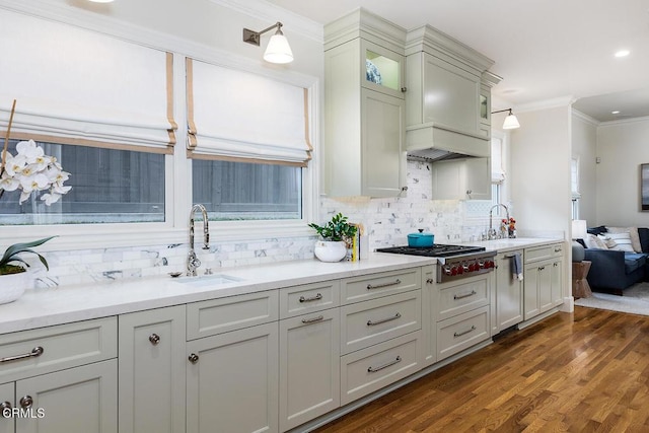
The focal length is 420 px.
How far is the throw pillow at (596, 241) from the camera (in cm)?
635.0
